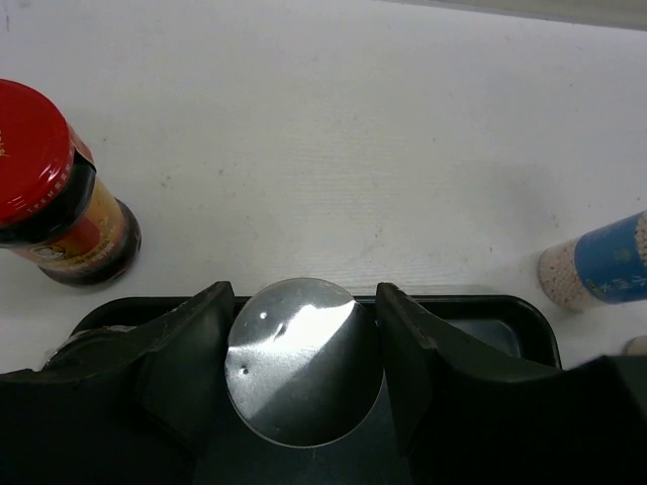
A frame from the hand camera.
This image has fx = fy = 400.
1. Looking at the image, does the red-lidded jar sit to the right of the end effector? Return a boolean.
False
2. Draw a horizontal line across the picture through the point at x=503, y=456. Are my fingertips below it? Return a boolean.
False
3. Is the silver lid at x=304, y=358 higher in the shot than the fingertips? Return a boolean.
False
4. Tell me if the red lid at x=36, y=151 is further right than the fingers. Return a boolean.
False
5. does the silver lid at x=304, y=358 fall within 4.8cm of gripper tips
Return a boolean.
True
